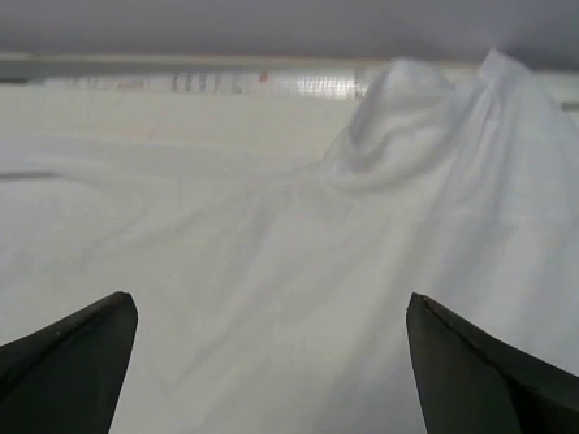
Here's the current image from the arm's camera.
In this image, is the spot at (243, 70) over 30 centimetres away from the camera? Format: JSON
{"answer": true}
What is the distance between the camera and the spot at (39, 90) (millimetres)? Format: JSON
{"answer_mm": 447}
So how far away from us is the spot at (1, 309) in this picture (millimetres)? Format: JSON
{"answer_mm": 402}
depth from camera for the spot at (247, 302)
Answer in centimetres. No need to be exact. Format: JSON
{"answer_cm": 34}
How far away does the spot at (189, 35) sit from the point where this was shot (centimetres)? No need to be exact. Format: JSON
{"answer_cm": 40}
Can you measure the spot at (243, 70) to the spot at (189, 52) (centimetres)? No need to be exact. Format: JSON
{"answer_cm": 5}
